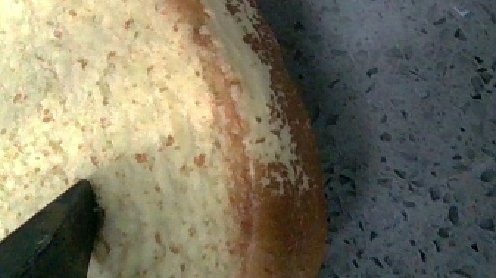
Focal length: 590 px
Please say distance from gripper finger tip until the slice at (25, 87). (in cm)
5.9cm
